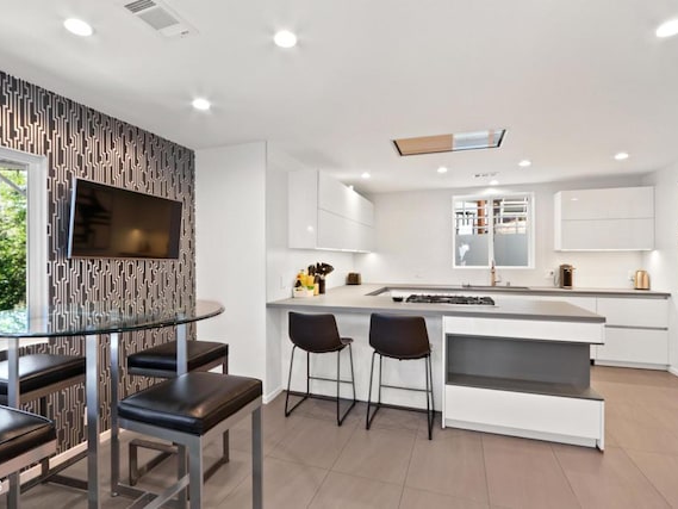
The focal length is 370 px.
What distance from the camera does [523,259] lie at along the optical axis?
5.61 metres

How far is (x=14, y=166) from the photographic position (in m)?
2.28

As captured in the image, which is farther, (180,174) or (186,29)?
(180,174)

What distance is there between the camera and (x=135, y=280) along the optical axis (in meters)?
3.00

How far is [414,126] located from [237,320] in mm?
2343

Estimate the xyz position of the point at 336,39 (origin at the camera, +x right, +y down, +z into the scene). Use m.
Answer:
(-0.01, -1.07, 1.86)

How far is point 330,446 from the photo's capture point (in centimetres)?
267

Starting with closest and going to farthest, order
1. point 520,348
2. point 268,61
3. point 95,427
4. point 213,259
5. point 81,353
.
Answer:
point 95,427 < point 268,61 < point 81,353 < point 520,348 < point 213,259

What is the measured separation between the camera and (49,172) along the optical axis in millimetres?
2371

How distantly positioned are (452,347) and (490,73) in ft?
6.90

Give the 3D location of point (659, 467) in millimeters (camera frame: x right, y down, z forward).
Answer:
(2034, 1355, 2411)

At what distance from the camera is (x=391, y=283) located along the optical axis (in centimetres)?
609

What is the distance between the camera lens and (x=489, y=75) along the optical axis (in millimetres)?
2224

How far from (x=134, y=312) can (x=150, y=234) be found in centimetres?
149

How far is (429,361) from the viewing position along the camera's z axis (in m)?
3.16

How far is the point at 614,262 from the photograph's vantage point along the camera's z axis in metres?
5.14

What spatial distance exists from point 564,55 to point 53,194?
314 cm

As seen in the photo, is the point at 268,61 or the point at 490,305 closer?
the point at 268,61

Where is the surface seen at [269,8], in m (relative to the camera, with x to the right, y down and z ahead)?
(-0.30, -1.07, 1.63)

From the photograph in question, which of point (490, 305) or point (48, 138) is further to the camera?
point (490, 305)

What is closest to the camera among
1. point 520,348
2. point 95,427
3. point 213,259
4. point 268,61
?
point 95,427

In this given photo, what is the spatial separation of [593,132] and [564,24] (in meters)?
1.85

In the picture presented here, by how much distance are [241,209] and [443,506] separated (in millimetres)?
2763
